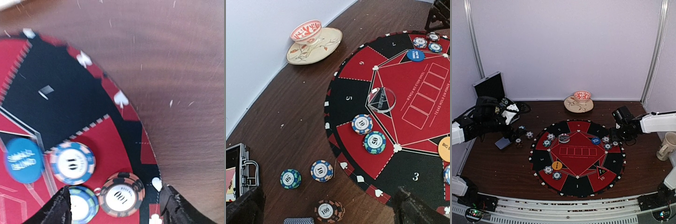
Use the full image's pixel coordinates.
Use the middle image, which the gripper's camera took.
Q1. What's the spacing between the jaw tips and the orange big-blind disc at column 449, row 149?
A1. 25.5 cm

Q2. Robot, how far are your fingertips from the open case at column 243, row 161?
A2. 33.5 cm

